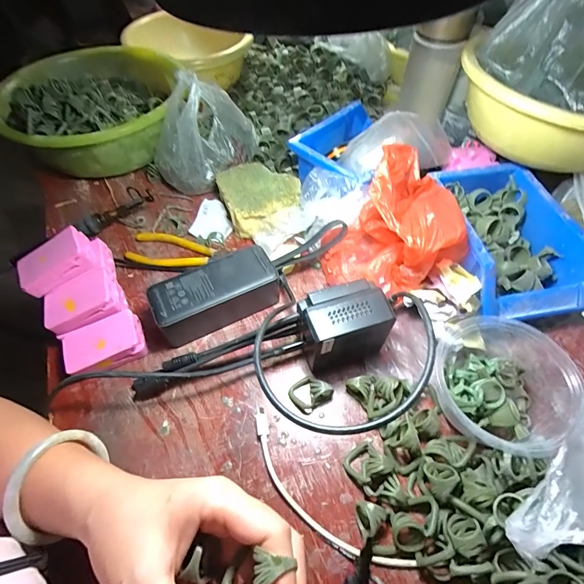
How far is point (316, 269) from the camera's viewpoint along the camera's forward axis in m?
0.434

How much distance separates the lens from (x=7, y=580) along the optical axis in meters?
0.189

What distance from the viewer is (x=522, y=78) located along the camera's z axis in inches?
14.84

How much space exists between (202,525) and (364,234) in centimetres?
31.9

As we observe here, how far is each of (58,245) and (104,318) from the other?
3.58 inches

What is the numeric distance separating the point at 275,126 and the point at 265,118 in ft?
0.154

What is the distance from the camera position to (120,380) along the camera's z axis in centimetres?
35.5

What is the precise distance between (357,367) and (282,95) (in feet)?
1.588

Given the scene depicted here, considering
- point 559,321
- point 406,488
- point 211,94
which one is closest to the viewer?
point 406,488

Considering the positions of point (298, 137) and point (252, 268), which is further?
point (298, 137)

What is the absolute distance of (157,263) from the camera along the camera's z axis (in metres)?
0.433

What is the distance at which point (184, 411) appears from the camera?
13.36 inches

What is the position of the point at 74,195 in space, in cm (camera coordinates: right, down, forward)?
(-31.6, -14.0, 51.0)

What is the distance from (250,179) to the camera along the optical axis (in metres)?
0.470

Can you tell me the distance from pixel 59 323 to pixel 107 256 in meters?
0.090

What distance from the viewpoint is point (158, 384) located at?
349mm

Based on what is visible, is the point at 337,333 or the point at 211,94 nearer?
the point at 337,333

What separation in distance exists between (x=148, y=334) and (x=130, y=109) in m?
0.339

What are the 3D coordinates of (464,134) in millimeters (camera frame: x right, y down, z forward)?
(236, -215, 480)

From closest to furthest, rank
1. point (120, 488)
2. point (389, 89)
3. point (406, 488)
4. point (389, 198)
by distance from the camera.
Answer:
point (120, 488), point (406, 488), point (389, 198), point (389, 89)

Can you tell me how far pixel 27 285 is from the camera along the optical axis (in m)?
0.363

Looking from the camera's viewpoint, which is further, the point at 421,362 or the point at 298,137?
the point at 298,137

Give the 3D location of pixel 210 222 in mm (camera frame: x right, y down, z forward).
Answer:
(-112, -96, 484)
